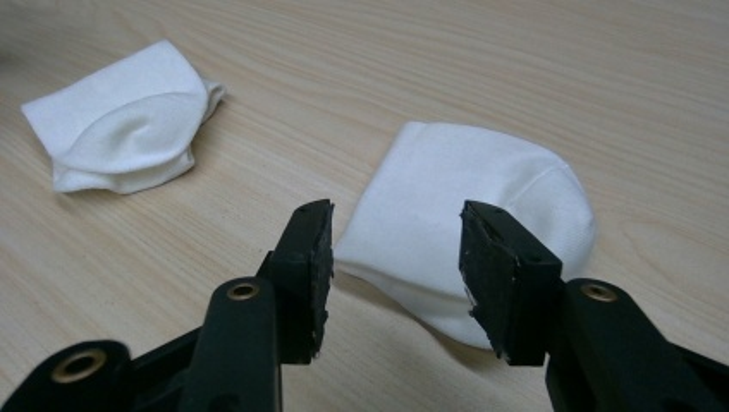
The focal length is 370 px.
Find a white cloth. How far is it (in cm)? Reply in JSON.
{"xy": [114, 124], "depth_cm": 16.9}
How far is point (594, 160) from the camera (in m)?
0.188
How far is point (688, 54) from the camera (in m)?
0.245
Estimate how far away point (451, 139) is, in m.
0.167
